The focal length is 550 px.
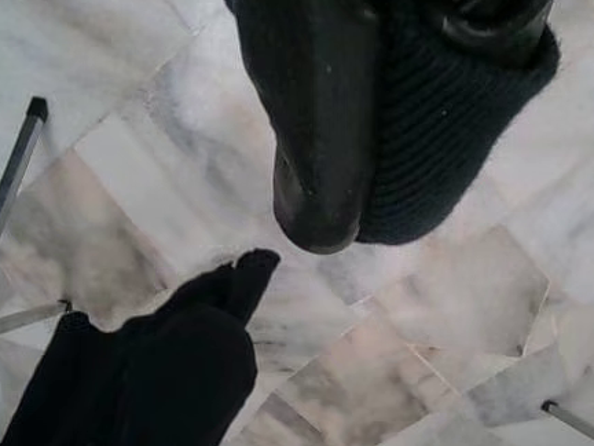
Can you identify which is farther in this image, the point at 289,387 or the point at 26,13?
the point at 289,387

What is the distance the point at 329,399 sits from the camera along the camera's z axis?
1.229m

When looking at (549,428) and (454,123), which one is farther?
(549,428)

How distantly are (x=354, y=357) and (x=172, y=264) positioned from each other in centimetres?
41.9

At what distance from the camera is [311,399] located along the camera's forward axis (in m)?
1.236

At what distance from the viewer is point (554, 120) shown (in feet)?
2.686

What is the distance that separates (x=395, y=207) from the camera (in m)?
0.076

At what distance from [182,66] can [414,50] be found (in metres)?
0.831

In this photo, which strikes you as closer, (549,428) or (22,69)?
(22,69)

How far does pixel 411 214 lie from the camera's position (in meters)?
0.078

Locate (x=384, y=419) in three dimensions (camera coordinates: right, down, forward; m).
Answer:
(0.203, 0.457, 1.243)

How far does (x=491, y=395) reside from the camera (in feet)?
3.799

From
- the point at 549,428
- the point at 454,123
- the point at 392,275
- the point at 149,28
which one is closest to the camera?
the point at 454,123

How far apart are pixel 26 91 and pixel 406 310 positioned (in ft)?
2.483

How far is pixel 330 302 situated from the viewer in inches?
41.98

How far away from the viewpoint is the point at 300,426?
1.297 meters

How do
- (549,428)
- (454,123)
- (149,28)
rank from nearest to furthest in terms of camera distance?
1. (454,123)
2. (149,28)
3. (549,428)

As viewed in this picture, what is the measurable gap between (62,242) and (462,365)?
83.4 centimetres

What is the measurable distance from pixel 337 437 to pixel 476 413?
338 millimetres

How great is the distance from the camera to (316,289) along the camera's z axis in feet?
3.453

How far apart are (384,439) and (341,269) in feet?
1.729

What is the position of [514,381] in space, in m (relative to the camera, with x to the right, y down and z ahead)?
(0.464, 0.339, 1.125)

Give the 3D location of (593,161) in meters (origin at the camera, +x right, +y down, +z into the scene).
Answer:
(0.469, -0.097, 0.845)
